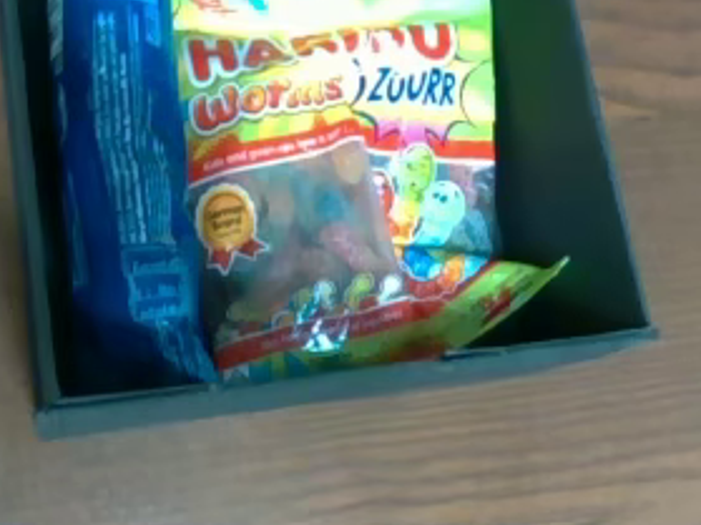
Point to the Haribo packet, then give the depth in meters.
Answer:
[335,156], 0.320 meters

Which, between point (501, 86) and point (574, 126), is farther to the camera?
point (501, 86)

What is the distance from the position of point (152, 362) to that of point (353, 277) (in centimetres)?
8.4

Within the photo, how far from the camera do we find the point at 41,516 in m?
0.269

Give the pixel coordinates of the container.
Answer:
(335,373)

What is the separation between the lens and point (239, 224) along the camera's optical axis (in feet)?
0.993

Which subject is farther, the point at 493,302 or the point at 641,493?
the point at 641,493

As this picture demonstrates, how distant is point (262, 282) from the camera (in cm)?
29.9

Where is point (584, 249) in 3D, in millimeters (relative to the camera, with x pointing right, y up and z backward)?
(86, 4, -307)

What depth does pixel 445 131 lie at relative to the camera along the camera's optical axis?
342mm

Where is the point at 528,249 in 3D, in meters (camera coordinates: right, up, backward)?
(0.072, 0.004, -0.338)

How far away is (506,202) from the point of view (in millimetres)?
351

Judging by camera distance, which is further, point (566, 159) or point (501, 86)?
point (501, 86)

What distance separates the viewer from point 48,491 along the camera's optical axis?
0.893ft

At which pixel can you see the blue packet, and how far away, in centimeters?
(121, 131), 27.1 centimeters

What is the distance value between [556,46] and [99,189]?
17.6 cm

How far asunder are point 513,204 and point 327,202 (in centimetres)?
8.3

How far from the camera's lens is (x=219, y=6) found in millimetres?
331

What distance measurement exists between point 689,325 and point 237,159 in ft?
0.742

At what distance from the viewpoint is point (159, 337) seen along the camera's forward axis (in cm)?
25.4
